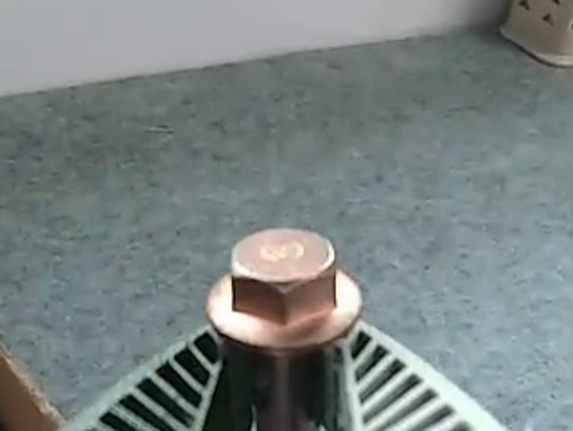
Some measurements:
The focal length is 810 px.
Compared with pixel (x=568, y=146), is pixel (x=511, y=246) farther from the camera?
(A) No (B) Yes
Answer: A
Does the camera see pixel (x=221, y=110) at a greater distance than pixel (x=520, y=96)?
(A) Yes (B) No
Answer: B
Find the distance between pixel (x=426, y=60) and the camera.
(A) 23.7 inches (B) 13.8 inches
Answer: A
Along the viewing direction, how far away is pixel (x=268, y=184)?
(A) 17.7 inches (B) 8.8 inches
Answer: A
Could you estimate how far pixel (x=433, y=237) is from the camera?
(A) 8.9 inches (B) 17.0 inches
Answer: B
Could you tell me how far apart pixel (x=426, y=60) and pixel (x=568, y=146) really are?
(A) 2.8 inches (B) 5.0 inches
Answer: B
